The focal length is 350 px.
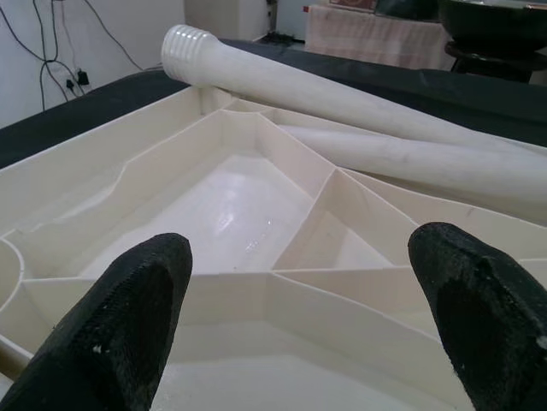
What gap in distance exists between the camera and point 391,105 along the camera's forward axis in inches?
10.89

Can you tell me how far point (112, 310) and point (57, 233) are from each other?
0.480 ft

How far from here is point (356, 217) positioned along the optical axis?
0.222 meters

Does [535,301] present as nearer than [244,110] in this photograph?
Yes

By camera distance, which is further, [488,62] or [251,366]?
[488,62]

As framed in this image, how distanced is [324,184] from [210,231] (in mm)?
80

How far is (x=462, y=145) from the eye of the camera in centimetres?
25.0

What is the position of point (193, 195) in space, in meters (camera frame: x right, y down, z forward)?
(-0.054, -0.004, 0.239)

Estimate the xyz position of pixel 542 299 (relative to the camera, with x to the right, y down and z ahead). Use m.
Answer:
(0.049, 0.018, 0.063)

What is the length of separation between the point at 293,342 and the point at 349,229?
94 mm

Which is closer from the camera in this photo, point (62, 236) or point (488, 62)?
point (62, 236)

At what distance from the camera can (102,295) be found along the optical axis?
2.57 inches

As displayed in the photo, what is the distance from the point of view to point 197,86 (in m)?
0.317

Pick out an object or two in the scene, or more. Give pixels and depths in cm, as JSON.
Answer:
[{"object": "ribs", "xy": [308, 229], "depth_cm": 21.0}]

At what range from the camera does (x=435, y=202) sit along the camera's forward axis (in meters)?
0.228

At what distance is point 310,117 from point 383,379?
0.668 ft

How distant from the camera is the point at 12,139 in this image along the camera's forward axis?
28.5cm

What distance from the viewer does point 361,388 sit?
14.1cm
